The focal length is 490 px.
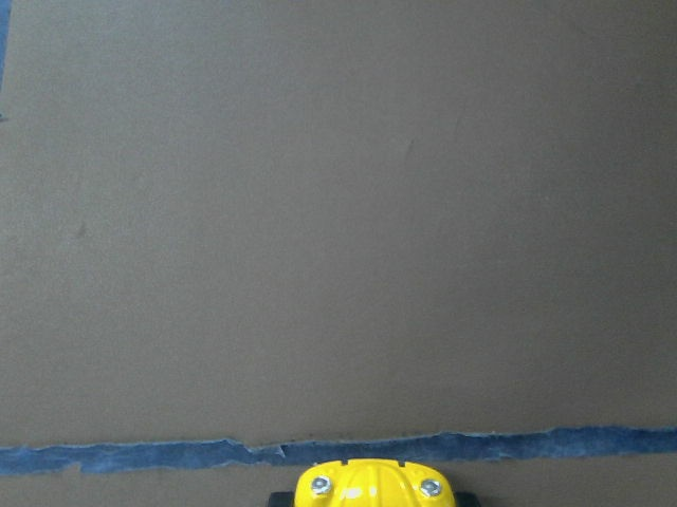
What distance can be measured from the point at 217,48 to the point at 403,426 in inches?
6.36

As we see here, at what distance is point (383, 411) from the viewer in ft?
0.549

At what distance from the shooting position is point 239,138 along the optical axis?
0.622ft

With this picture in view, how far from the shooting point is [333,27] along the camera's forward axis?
7.84 inches

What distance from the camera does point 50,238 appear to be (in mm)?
183

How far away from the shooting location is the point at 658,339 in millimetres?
170

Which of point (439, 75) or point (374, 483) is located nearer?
point (374, 483)

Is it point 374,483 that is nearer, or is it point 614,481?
point 374,483

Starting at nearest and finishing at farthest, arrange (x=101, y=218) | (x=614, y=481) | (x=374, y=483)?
1. (x=374, y=483)
2. (x=614, y=481)
3. (x=101, y=218)

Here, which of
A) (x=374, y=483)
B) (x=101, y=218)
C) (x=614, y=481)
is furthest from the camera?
(x=101, y=218)

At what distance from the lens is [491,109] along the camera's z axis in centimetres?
19.0

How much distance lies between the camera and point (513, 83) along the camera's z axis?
0.631 ft

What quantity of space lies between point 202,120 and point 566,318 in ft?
0.504

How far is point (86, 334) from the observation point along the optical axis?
175 millimetres

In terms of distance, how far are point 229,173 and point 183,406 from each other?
0.086 m

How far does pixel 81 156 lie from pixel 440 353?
6.05 inches

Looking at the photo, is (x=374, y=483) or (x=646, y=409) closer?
(x=374, y=483)

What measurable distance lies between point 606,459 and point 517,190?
3.82 inches

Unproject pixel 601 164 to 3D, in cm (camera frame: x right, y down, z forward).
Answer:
(9.8, -3.5, 18.4)

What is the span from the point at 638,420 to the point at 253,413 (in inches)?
5.12

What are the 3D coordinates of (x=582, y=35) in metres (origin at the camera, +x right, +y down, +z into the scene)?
(0.097, -0.089, 0.196)

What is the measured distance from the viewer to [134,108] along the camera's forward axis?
19.4cm

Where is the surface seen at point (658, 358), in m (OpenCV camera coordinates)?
(0.110, 0.035, 0.169)
